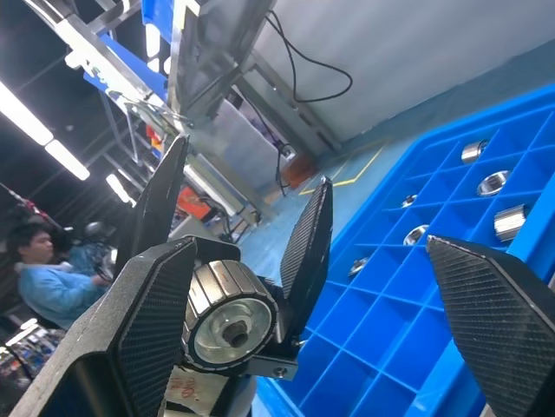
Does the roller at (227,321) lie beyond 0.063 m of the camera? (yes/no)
yes
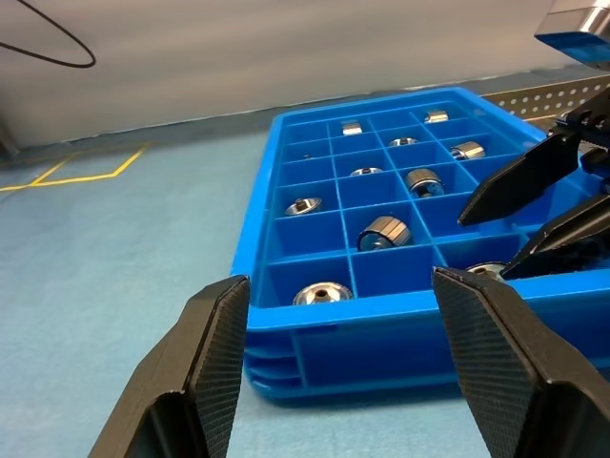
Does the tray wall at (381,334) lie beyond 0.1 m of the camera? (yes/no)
yes
